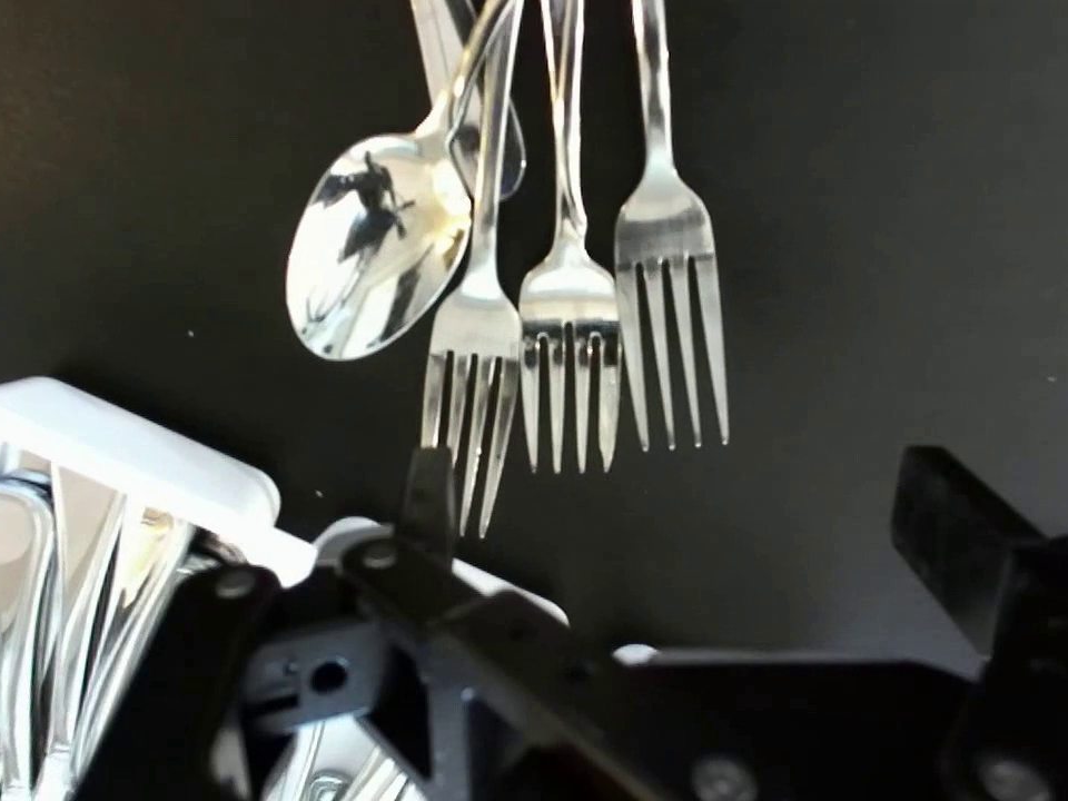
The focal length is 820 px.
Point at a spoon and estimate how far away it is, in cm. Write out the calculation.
Location: (382, 235)
Edge pixels: (350, 146), (470, 203)
Span in pixels = sqrt((470 - 350)**2 + (203 - 146)**2) = 133 px
Real span ~ 3.2 cm
Depth = focal length * real span / span in pixels = 820 * 3.2 / 133 = 19.7 cm
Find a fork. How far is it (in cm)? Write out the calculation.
Location: (663, 220)
Edge pixels: (616, 228), (709, 219)
Span in pixels = sqrt((709 - 616)**2 + (228 - 219)**2) = 93 px
Real span ~ 2.3 cm
Depth = focal length * real span / span in pixels = 820 * 2.3 / 93 = 20.3 cm
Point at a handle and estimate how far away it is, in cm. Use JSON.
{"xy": [659, 126], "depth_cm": 19.3}
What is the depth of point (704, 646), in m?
0.254
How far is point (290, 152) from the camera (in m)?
0.203
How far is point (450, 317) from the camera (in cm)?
21.6
